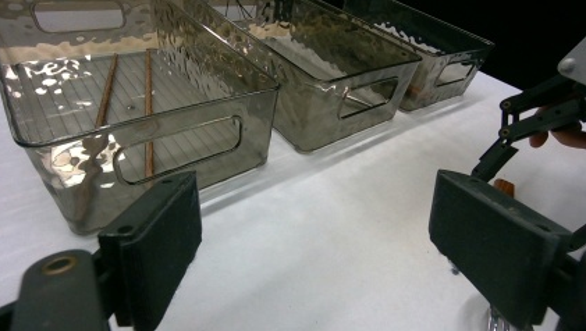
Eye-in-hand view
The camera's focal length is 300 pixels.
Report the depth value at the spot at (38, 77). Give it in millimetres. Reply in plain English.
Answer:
Estimated at 306 mm.
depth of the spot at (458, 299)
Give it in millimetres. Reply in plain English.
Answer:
Estimated at 199 mm.
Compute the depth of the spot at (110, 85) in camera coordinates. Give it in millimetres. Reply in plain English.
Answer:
It's about 314 mm away.
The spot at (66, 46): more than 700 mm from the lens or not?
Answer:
no
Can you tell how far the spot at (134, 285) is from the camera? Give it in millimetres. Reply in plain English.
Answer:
Roughly 62 mm.
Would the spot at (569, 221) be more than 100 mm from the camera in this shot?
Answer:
yes
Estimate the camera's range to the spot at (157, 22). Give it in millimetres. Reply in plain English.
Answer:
Close to 366 mm.
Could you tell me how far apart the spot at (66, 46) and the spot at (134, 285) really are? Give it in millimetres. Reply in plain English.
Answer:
Around 389 mm, point to point.
